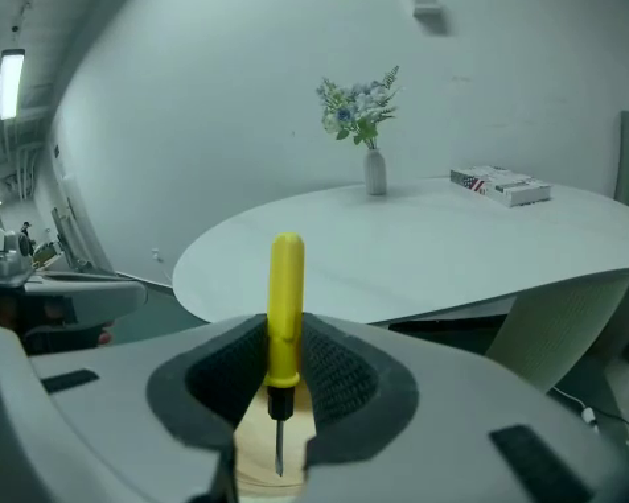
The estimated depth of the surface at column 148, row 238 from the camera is 119 centimetres.
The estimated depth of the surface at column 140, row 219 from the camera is 111 centimetres.
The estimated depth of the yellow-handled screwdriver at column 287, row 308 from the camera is 11 centimetres.
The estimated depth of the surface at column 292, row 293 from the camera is 11 centimetres.
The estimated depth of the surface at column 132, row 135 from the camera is 77 centimetres.
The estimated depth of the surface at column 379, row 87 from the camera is 35 centimetres.
